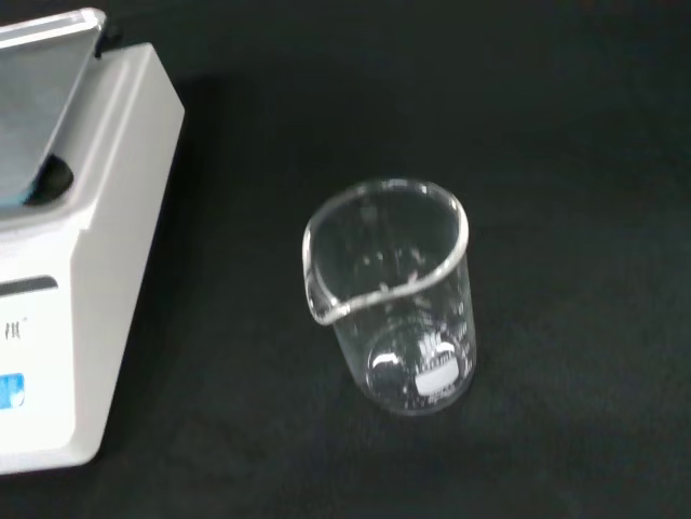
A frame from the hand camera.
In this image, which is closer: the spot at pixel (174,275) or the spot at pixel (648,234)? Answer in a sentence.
Between the spot at pixel (174,275) and the spot at pixel (648,234), the one that comes first in depth is the spot at pixel (648,234).
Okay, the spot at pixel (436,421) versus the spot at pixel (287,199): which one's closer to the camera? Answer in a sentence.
Of the spot at pixel (287,199) and the spot at pixel (436,421), the one nearer the lens is the spot at pixel (436,421).
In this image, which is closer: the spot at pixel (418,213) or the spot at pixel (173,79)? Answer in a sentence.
Between the spot at pixel (173,79) and the spot at pixel (418,213), the nearer to the camera turns out to be the spot at pixel (418,213).
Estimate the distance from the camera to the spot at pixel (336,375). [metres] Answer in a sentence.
The depth at the spot at pixel (336,375) is 0.265 m.
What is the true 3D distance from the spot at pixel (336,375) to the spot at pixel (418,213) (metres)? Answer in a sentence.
The distance from the spot at pixel (336,375) to the spot at pixel (418,213) is 0.075 m.
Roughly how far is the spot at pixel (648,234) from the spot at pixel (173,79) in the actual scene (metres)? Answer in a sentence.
The distance from the spot at pixel (648,234) to the spot at pixel (173,79) is 0.318 m.
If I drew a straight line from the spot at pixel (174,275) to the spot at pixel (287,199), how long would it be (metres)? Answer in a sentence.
The 3D distance between the spot at pixel (174,275) and the spot at pixel (287,199) comes to 0.069 m.
